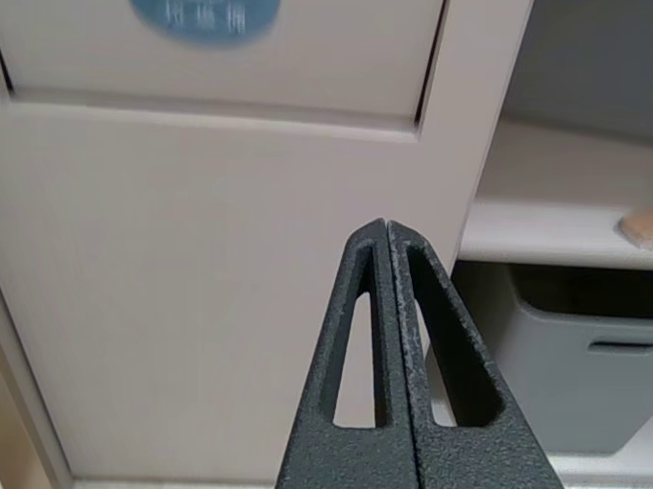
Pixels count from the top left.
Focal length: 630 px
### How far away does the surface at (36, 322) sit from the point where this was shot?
Roughly 23.6 inches from the viewpoint.

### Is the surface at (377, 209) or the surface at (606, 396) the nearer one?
The surface at (377, 209) is the nearer one.

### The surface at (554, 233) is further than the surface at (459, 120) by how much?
5.0 inches, approximately.

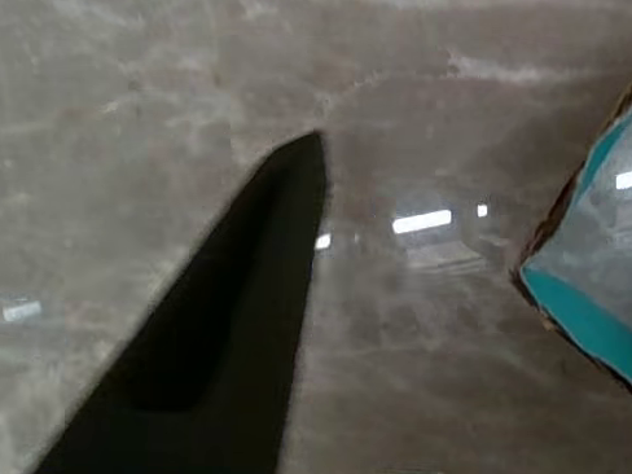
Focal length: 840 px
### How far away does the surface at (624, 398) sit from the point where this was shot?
Roughly 5.9 inches from the viewpoint.

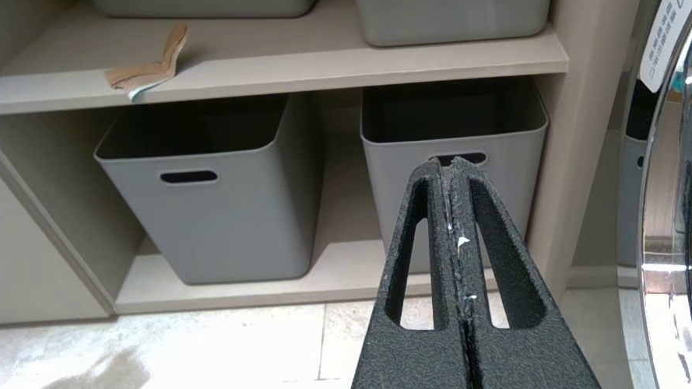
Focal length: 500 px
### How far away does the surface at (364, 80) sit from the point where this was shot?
Roughly 23.4 inches from the viewpoint.

